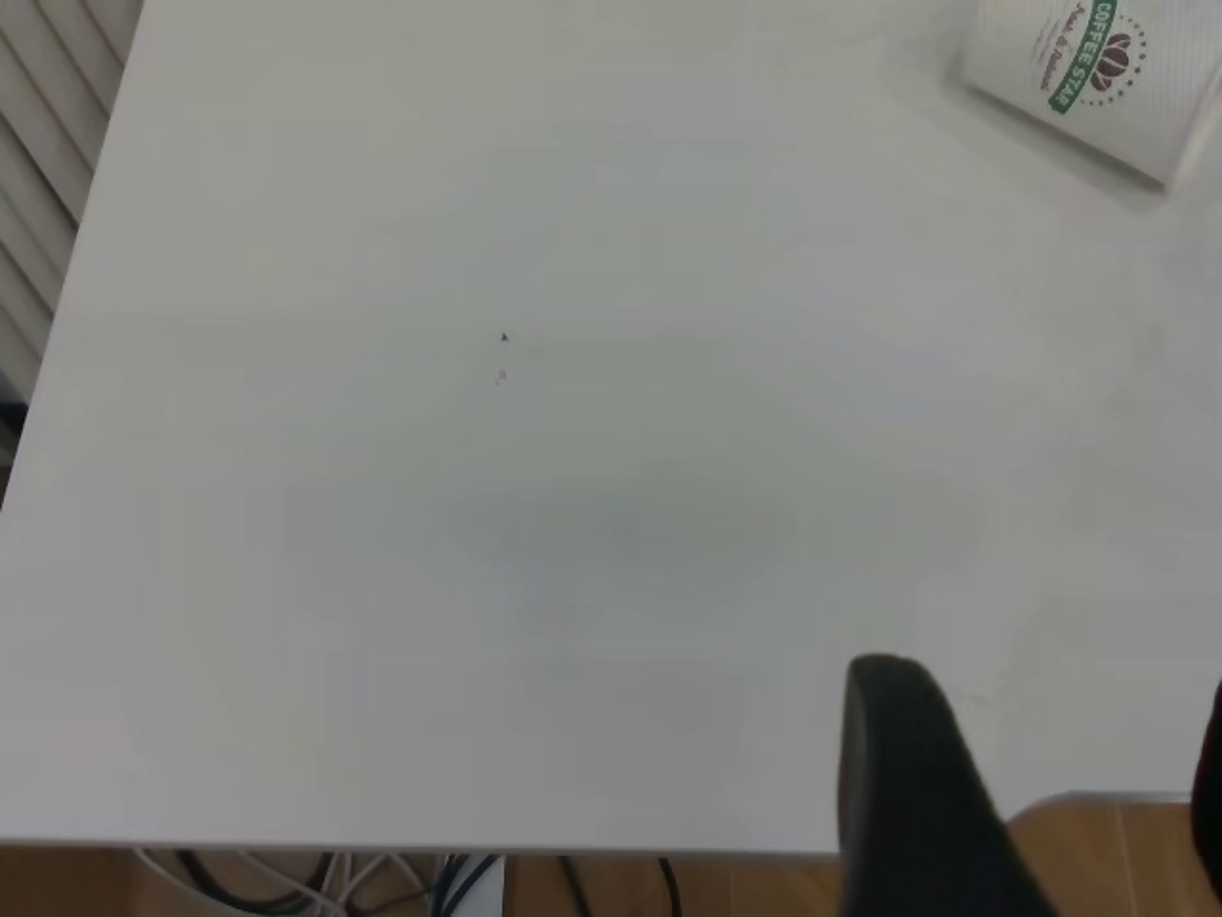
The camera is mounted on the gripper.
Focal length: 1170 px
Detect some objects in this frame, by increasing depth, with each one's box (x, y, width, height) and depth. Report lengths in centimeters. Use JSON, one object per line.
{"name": "white paper cup", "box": [964, 0, 258, 183], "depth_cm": 57.0}
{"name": "white radiator", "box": [0, 0, 143, 403], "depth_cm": 76.0}

